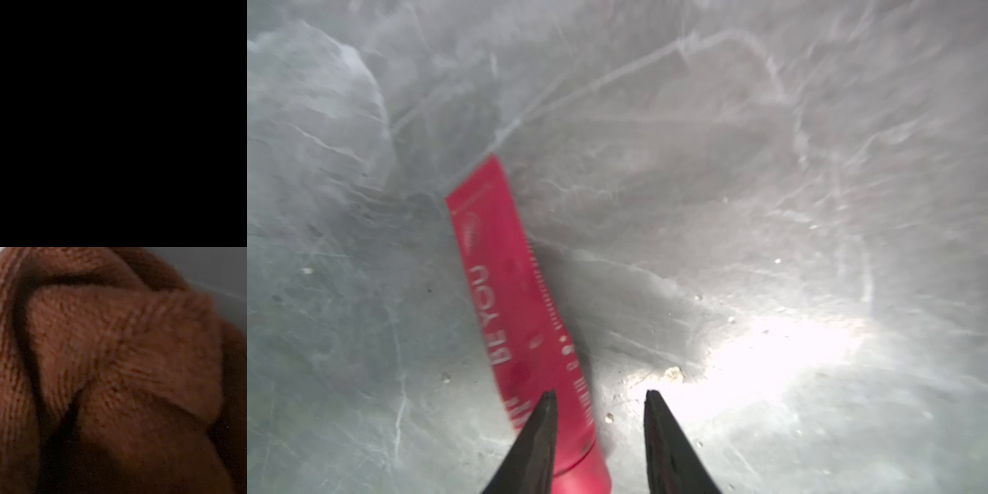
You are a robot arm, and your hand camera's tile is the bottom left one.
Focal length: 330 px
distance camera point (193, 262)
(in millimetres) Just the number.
95
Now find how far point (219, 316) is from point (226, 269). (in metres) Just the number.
0.011
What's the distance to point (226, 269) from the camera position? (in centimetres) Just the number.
9.4
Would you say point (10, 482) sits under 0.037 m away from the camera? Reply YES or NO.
NO.
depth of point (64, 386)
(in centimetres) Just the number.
7.4
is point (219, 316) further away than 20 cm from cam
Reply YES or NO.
NO.
